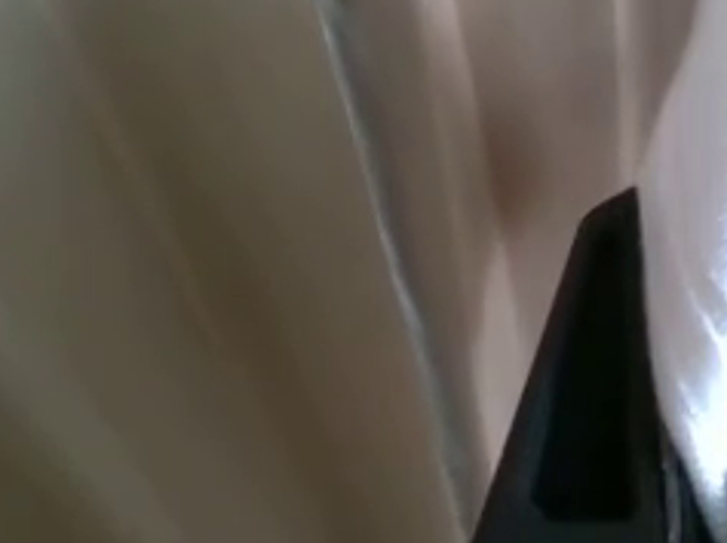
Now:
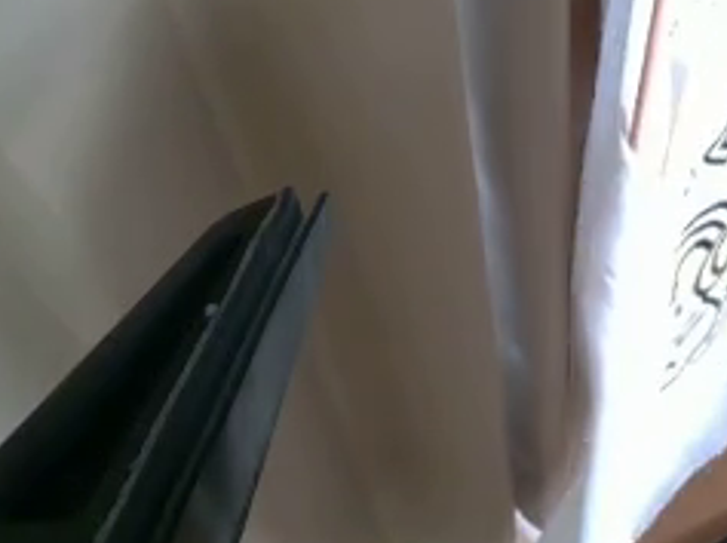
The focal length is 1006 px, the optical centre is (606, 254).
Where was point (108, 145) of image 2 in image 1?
[77, 305]
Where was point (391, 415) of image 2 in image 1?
[351, 526]
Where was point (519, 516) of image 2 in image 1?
out of view
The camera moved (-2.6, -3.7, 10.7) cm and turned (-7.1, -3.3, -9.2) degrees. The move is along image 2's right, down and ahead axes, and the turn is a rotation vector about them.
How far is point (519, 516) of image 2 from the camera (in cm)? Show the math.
Match in image 1: out of view, so can't triangulate
Estimated depth ≈ 111.8 cm
